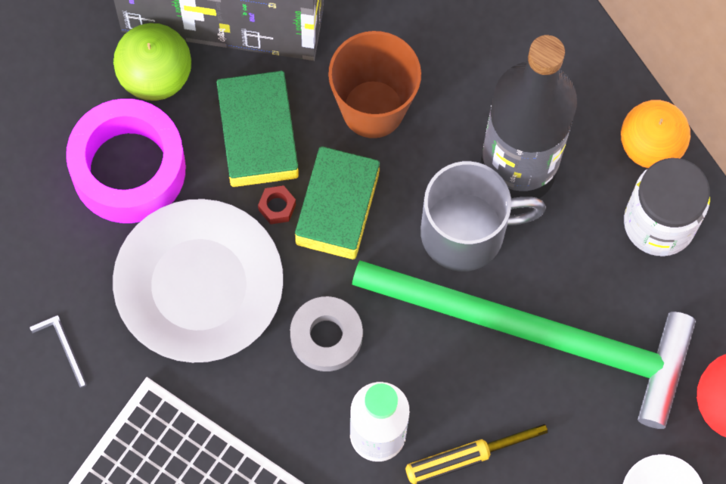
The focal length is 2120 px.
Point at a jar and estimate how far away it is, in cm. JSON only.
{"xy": [667, 206], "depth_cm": 198.8}
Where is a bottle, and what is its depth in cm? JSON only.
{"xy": [531, 120], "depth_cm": 189.8}
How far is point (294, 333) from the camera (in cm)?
203.1
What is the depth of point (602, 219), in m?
2.089
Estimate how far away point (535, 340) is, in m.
2.036
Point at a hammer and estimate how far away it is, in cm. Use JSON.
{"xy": [552, 334], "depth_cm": 202.8}
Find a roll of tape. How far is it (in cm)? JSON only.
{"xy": [110, 126], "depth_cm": 208.2}
